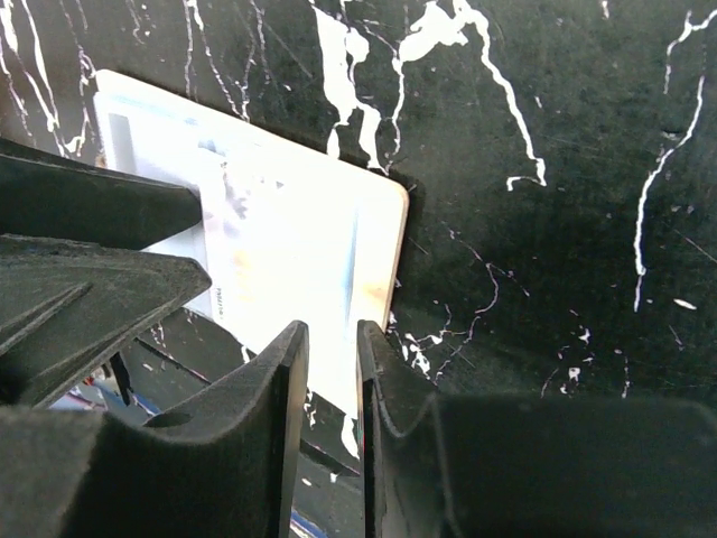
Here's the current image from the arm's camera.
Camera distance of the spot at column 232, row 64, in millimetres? 168
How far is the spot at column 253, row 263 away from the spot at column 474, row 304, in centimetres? 9
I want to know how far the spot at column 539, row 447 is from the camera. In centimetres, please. 3
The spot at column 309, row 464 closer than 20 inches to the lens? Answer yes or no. yes
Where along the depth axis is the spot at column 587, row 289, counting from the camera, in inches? 5
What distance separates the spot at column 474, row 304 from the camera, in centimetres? 15
